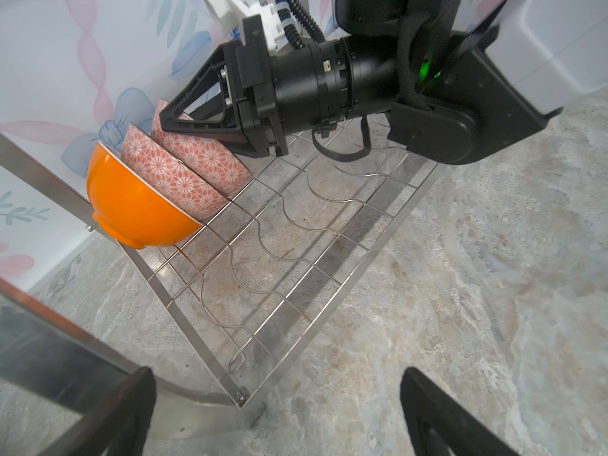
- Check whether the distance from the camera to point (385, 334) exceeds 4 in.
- yes
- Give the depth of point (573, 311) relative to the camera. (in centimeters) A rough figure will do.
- 22 cm
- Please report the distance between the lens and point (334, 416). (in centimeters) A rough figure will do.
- 20 cm
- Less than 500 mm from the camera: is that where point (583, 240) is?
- yes
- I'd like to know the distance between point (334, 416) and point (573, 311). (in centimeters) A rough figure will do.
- 20 cm
